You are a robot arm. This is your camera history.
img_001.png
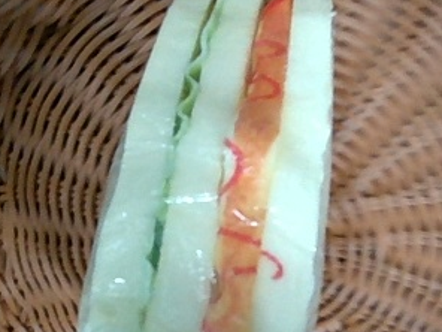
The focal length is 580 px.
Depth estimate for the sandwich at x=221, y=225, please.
5.2 in
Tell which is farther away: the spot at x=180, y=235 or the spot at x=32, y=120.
The spot at x=32, y=120
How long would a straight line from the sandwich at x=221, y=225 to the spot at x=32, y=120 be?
4.6 in
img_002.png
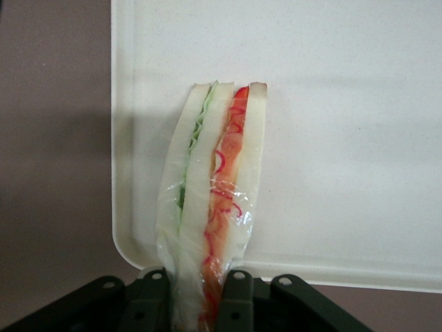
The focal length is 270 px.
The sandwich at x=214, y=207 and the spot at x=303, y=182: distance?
3.7 in
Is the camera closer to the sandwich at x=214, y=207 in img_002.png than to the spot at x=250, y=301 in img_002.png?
No
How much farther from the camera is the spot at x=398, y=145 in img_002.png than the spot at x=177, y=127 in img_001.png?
1.7 in
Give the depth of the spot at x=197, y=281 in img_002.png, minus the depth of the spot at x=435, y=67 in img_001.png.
-3.1 in
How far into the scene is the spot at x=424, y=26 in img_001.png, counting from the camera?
7.6 in
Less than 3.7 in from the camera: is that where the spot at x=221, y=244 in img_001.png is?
No
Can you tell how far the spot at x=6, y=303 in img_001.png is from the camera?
9.3 in
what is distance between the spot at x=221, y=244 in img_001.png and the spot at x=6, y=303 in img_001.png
5.6 in
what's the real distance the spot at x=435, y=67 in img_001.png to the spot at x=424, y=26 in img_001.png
0.6 in
